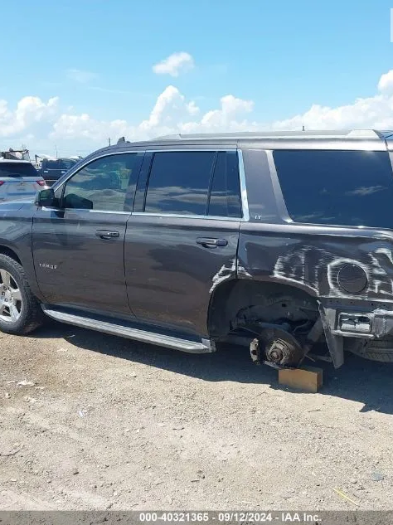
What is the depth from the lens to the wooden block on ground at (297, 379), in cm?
463.9
